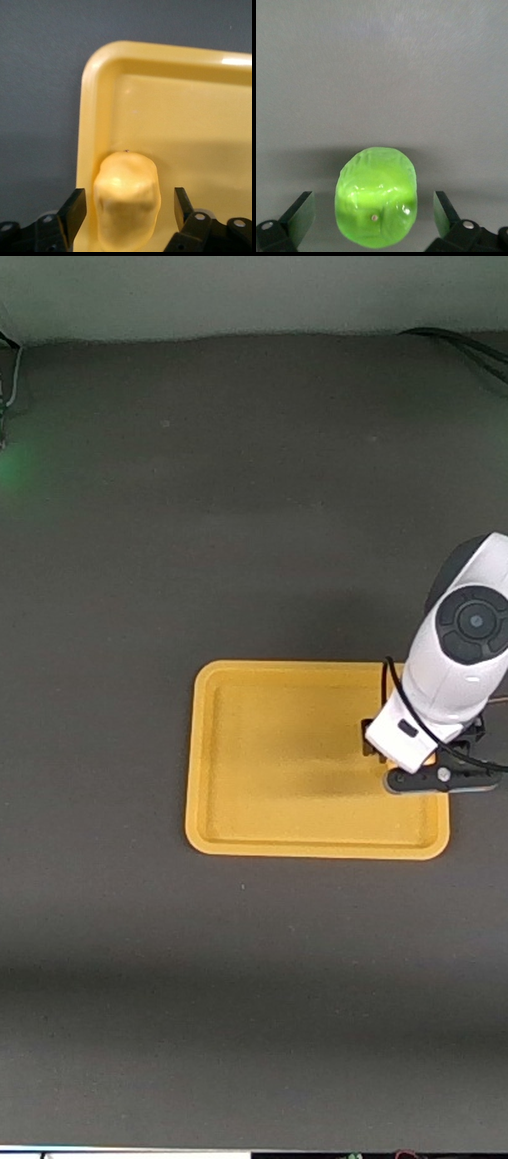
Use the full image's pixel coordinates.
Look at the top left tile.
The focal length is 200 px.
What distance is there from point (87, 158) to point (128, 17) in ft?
0.47

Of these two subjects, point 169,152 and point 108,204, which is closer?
point 108,204

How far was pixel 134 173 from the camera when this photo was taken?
0.17 meters

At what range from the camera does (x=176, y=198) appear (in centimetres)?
13.9

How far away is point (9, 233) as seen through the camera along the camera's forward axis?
0.339 ft

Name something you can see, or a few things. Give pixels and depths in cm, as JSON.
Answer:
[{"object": "tray", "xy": [209, 132], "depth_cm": 20.8}, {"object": "yellow-tan potato", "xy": [126, 199], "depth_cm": 16.6}]

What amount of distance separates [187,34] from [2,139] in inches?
8.59

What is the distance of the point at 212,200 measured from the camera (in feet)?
0.71

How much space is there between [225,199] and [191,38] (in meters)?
0.18

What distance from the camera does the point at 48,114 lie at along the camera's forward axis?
0.707 feet

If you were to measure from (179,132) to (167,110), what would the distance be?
2.7cm

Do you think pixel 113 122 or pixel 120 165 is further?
pixel 113 122

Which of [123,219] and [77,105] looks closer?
[123,219]

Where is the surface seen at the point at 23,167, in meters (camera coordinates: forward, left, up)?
(0.223, 0.108, -0.044)

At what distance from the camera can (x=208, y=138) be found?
8.22 inches

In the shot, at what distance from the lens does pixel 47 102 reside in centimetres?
21.4

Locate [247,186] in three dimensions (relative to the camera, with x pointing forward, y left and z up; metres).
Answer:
(0.212, -0.134, -0.066)

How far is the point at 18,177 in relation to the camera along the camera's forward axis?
22.4 centimetres
